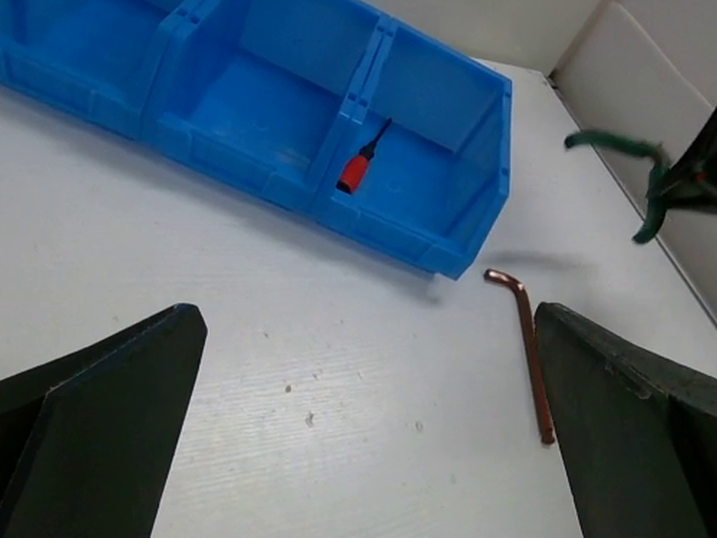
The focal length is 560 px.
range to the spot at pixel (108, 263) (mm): 426
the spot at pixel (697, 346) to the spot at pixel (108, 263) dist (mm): 636
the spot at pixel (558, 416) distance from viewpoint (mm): 130
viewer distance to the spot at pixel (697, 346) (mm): 645
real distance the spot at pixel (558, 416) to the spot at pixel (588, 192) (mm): 690
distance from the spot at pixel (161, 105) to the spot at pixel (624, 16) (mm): 729
